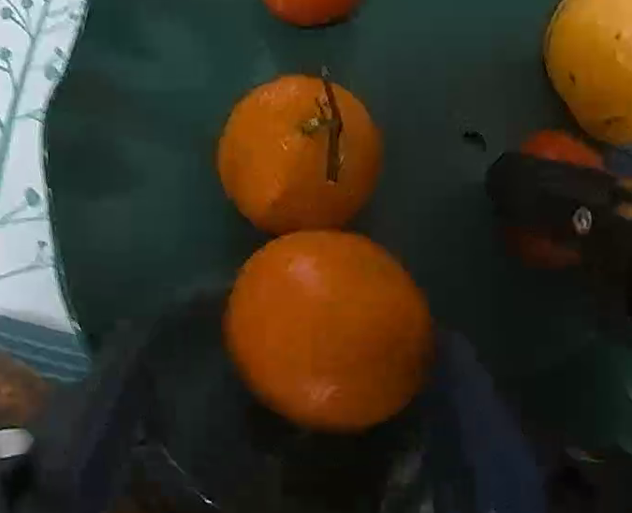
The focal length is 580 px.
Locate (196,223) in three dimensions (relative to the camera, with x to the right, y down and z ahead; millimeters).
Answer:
(-31, -8, 148)

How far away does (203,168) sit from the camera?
0.15m

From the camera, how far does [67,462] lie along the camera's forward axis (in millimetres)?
76

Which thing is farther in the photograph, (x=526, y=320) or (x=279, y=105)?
(x=526, y=320)

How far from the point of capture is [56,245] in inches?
4.86

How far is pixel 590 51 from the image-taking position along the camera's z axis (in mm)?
153

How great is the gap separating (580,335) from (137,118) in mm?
144

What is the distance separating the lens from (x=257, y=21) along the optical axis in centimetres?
16.8

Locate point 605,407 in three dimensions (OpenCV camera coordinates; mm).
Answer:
(87, 48, 155)

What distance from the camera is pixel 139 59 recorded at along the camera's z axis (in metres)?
0.15

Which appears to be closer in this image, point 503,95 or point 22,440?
point 22,440

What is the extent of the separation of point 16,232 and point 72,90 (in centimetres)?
4.6

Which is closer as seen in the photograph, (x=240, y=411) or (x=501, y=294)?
(x=240, y=411)

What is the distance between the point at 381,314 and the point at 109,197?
72mm

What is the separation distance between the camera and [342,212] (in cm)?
13.5

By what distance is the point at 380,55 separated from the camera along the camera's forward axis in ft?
0.57

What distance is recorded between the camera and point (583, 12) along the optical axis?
0.15 meters

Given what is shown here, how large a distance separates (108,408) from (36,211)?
3.47 inches

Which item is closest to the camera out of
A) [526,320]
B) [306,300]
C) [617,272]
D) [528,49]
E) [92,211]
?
[617,272]

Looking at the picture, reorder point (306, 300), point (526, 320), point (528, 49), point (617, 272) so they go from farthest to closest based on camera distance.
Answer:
point (528, 49) → point (526, 320) → point (306, 300) → point (617, 272)

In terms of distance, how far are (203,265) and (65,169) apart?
0.04 meters

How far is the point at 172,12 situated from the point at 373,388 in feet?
0.40

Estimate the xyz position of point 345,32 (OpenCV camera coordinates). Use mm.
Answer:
(10, -71, 173)
